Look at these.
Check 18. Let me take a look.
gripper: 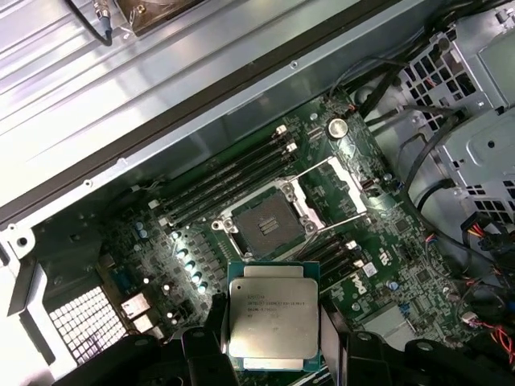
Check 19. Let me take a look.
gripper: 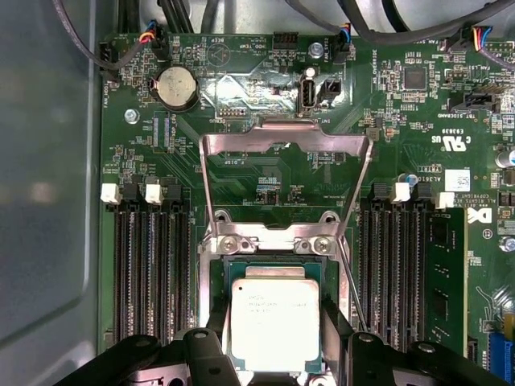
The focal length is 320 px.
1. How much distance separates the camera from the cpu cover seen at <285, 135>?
0.160m.
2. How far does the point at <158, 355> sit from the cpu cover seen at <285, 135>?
0.111m.
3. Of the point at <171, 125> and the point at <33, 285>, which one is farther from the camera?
The point at <171, 125>.
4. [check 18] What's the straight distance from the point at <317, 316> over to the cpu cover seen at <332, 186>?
0.206m.
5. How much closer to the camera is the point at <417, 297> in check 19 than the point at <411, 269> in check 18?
0.177m.
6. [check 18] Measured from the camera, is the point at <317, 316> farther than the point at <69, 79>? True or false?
False.
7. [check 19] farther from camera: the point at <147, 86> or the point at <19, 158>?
The point at <147, 86>.
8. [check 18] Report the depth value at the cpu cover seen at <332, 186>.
0.334m.
